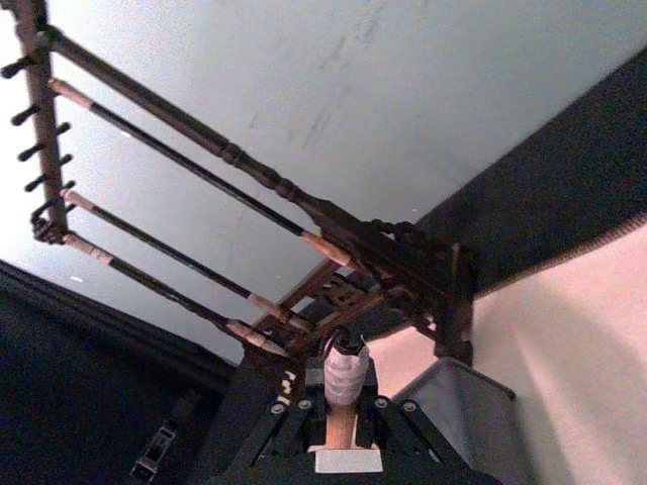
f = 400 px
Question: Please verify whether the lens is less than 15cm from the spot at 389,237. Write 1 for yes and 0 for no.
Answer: 0

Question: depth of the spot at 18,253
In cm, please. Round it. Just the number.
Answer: 95

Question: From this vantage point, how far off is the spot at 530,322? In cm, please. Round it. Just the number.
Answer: 23

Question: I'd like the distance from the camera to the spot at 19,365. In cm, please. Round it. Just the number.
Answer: 92

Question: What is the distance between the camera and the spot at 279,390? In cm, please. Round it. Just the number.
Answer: 46

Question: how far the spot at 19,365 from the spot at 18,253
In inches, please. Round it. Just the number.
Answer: 10

